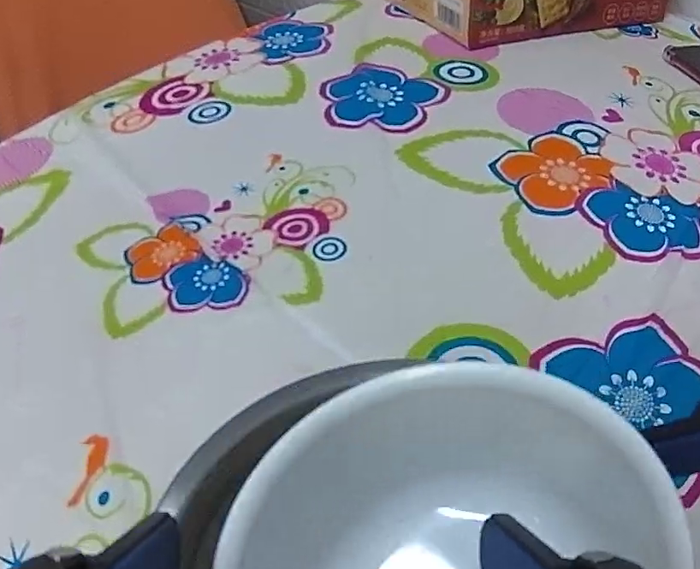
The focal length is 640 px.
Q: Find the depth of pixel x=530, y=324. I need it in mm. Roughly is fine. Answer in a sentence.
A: Pixel x=530, y=324 is at a depth of 251 mm.
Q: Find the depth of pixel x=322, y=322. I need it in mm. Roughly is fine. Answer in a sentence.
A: Pixel x=322, y=322 is at a depth of 254 mm.
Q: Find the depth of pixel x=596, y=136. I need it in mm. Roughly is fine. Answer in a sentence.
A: Pixel x=596, y=136 is at a depth of 349 mm.
